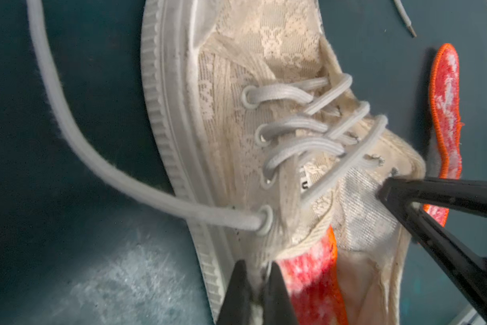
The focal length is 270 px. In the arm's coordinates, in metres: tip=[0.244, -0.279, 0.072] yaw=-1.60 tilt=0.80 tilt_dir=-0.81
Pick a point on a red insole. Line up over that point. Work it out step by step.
Red insole: pixel (314, 302)
Spot straight below the gripper: (212, 252)
Offset right in the picture ≈ 0.048 m
Offset up in the picture ≈ -0.028 m
Picture right, in the arm's axes = (cos(yaw), sin(yaw)) = (cos(-1.60), sin(-1.60)) = (-0.029, -1.000)
Picture up, in the arm's axes = (-sin(yaw), cos(yaw)) = (1.000, -0.029)
Move = offset right × picture right + offset up × picture up = 0.048 × (-0.029, -1.000) + (-0.028) × (1.000, -0.029) = (-0.029, -0.047) m
New position = tip + move = (0.244, -0.279) + (-0.029, -0.047) = (0.215, -0.326) m
Distance to move = √((-0.029)² + (-0.047)²) = 0.055 m
Already lined up (within 0.02 m)? 0.055 ≥ 0.02, so no
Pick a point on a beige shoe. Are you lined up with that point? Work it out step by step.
Beige shoe: pixel (264, 20)
Spot straight below the gripper: (212, 252)
Offset right in the picture ≈ 0.021 m
Offset up in the picture ≈ 0.104 m
Picture right, in the arm's axes = (cos(yaw), sin(yaw)) = (cos(-1.60), sin(-1.60)) = (-0.029, -1.000)
Picture up, in the arm's axes = (-sin(yaw), cos(yaw)) = (1.000, -0.029)
Move = offset right × picture right + offset up × picture up = 0.021 × (-0.029, -1.000) + 0.104 × (1.000, -0.029) = (0.103, -0.024) m
New position = tip + move = (0.244, -0.279) + (0.103, -0.024) = (0.347, -0.303) m
Distance to move = √(0.103² + (-0.024)²) = 0.106 m
Lined up (within 0.02 m)? 0.106 ≥ 0.02, so no
